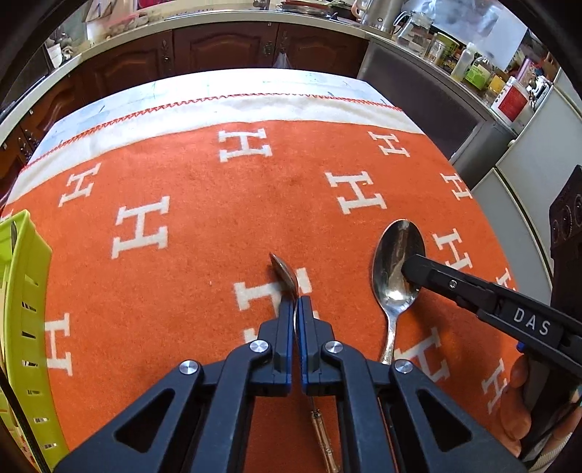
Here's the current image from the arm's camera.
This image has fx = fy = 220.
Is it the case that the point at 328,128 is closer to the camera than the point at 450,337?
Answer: no
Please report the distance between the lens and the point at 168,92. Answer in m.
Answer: ~0.233m
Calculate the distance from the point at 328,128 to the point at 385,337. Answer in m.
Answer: ~0.214m
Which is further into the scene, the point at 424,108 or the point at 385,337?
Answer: the point at 424,108
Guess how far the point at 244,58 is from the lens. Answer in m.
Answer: ~0.579m
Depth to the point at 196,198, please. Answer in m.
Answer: ~0.151m
